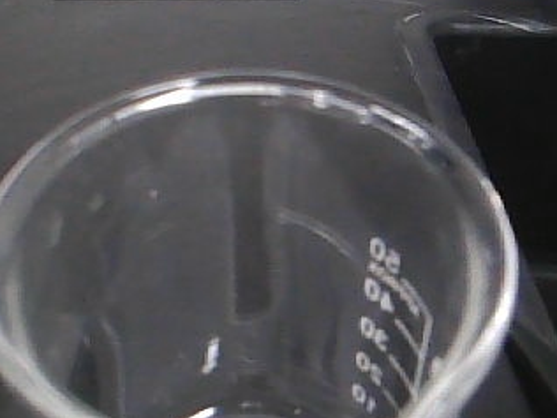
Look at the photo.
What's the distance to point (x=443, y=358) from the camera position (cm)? 11.0 cm.
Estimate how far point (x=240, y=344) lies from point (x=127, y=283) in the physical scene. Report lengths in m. 0.024 m.
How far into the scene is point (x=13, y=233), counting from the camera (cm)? 10.4 cm.
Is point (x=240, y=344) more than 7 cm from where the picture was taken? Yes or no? Yes.
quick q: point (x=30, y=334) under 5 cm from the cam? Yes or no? No.
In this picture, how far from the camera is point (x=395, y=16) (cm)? 72.9 cm.
